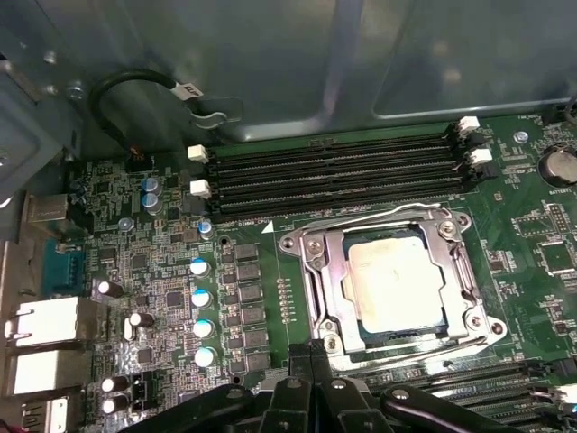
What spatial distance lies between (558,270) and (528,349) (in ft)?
0.15

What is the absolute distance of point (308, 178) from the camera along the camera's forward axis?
0.642 ft

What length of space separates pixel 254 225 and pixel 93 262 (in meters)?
0.08

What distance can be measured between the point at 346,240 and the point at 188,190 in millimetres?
87

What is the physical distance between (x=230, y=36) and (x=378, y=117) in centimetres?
9.8

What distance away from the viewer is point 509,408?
0.16m

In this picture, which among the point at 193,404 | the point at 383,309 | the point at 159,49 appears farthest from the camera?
the point at 383,309

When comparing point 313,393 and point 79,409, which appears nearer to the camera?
point 313,393

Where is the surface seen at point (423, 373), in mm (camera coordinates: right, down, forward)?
(62, 70, 162)

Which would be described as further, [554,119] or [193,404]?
[554,119]

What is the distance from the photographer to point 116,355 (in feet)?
0.53

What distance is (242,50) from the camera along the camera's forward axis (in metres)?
0.15

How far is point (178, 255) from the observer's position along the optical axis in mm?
180

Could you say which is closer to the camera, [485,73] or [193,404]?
[193,404]

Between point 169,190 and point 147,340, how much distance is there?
0.08 m

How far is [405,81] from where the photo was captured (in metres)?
0.18

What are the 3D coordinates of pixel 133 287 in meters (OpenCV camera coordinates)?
(-0.074, 0.033, 0.173)

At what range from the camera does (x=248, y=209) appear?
18.7cm

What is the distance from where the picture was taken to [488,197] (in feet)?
0.65

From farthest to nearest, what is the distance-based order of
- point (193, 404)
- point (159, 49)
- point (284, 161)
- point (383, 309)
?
point (284, 161)
point (383, 309)
point (159, 49)
point (193, 404)

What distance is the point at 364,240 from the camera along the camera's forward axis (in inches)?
7.15

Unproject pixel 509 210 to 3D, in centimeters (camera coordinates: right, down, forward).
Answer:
(12.2, -0.5, 19.4)

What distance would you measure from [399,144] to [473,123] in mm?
39
